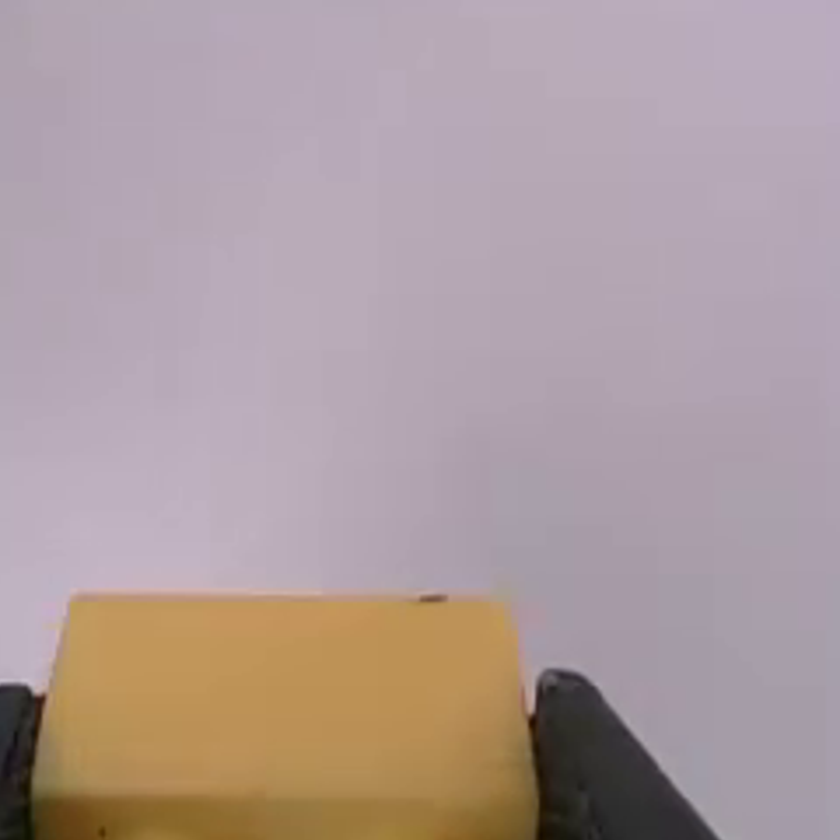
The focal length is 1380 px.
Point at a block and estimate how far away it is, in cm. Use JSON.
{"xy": [285, 789], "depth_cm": 8.2}
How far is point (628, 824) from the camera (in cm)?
7.0
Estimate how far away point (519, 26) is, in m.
0.289
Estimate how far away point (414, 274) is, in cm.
28.2
